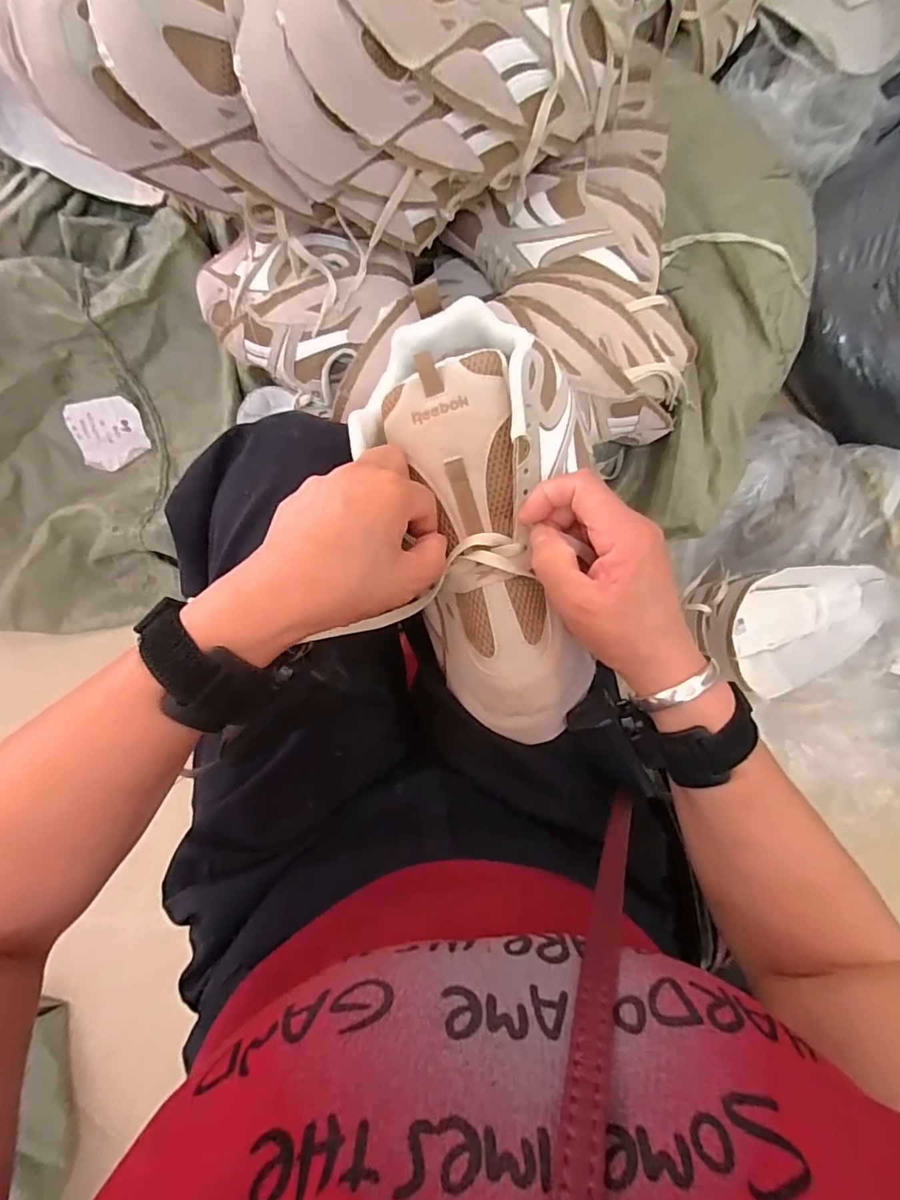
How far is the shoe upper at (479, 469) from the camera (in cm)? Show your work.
Opposite edges: (519, 325), (474, 719)
Actual size ≈ 24.9 cm
Size in the image = sqrt((519 - 474)^2 + (719 - 325)^2) = 397 px
Focal length ≈ 530 px
Depth = focal length * actual size / size in the image = 530 * 24.9 / 397 = 33.2 cm
